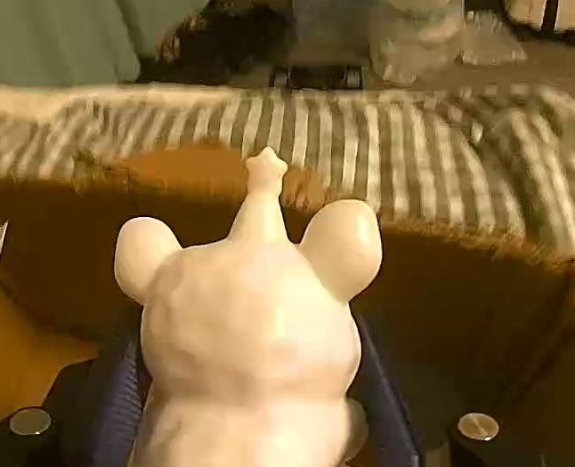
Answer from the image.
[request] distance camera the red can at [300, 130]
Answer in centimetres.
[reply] I can't answer that: there isn't a red can in the photo.
[request] What distance separates the spot at pixel [327, 36] from the camera, in centimetres?
[reply] I'd say 165.6 centimeters.
[request] For my depth test, please say which of the spot at pixel [468, 79] and the spot at pixel [489, 367] is the farther object.
[reply] It's the spot at pixel [468, 79].
[request] Find the white mouse figurine. Give the pixel, then the depth in centimetres.
[reply] [251, 382], 9.1 centimeters
